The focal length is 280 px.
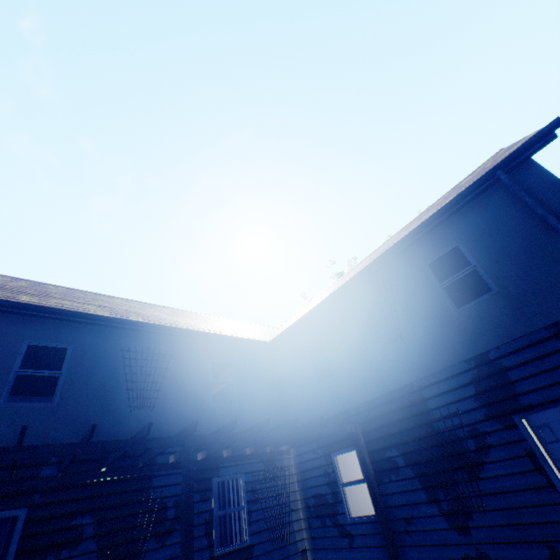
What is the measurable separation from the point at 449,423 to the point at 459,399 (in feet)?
1.95

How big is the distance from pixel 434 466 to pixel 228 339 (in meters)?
7.12

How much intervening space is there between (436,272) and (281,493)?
40.0ft

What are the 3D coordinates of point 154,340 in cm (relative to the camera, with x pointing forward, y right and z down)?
(909, -407, 197)

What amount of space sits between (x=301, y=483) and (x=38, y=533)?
6.63 metres

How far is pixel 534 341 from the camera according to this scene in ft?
17.8

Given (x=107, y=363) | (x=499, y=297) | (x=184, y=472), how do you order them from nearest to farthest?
(x=184, y=472) → (x=499, y=297) → (x=107, y=363)

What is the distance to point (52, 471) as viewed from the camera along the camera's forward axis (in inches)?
239

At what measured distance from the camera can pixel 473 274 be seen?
1391 cm

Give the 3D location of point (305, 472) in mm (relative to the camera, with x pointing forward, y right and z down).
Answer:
(8938, 824, 6131)

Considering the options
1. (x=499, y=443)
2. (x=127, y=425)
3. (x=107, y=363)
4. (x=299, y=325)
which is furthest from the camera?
(x=299, y=325)

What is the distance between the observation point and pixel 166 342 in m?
9.30

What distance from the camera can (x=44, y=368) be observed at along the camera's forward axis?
9711 millimetres

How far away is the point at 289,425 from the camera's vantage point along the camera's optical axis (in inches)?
256

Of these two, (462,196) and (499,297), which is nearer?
(499,297)

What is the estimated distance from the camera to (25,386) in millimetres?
10500

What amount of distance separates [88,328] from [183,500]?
5.76 metres

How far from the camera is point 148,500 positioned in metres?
6.73

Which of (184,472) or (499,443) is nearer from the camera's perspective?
(184,472)

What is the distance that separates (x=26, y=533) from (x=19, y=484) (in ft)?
2.89

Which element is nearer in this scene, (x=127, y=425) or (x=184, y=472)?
(x=184, y=472)

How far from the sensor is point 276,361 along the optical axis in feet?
37.7

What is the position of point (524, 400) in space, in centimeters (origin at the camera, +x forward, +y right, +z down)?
(532, 464, 228)
